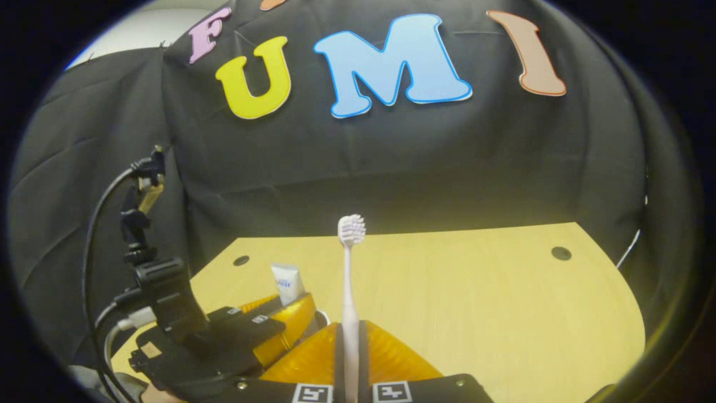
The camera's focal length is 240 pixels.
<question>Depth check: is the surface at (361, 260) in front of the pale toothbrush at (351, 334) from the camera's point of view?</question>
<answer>no</answer>
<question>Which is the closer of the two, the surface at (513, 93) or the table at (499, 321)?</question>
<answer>table at (499, 321)</answer>
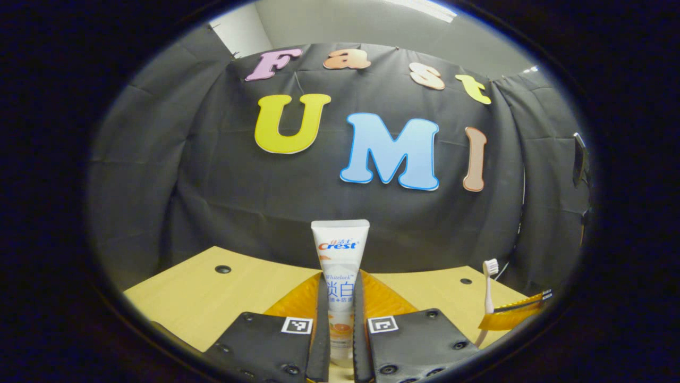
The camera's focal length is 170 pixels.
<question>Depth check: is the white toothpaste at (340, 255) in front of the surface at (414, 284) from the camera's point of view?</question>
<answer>yes</answer>
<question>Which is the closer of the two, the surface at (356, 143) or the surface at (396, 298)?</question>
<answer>surface at (396, 298)</answer>
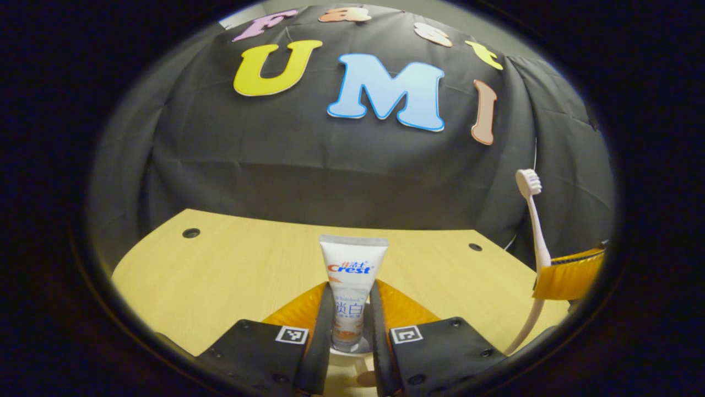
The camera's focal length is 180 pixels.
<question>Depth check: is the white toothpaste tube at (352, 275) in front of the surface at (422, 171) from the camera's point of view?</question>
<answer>yes</answer>
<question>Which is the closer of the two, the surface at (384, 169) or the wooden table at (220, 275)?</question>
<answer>wooden table at (220, 275)</answer>
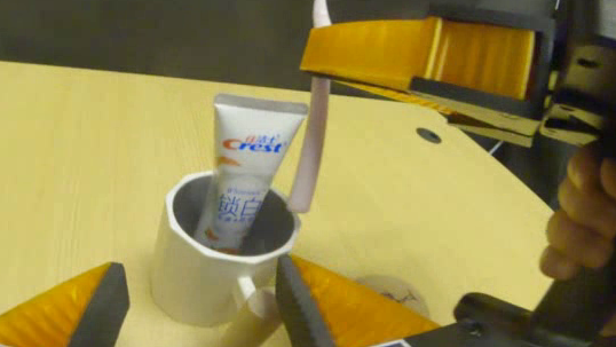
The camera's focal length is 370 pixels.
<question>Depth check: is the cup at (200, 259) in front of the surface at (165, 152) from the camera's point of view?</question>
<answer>yes</answer>
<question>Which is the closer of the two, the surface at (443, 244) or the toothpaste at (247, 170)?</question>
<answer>toothpaste at (247, 170)</answer>
